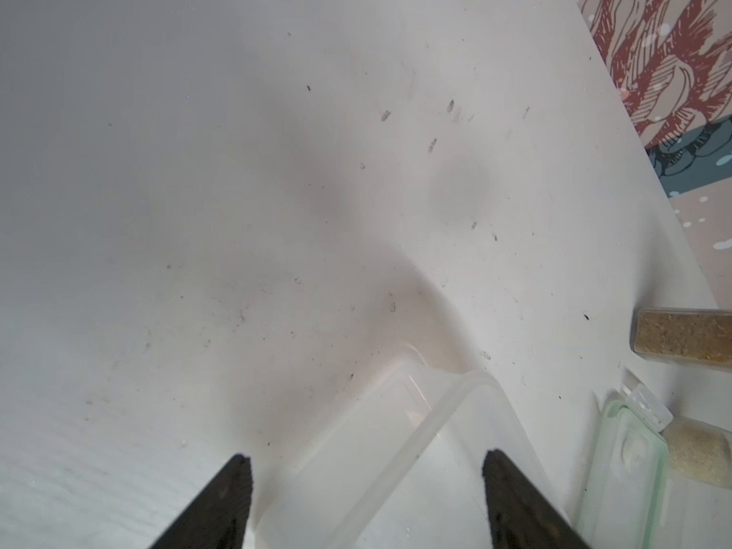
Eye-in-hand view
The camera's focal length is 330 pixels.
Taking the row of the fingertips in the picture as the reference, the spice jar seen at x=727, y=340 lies above it.
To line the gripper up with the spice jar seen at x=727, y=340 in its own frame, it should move 33.8 centimeters to the right and 9.2 centimeters down.
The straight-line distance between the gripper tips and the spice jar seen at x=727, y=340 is 39.5 centimeters.
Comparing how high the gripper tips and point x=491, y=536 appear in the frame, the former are higher.
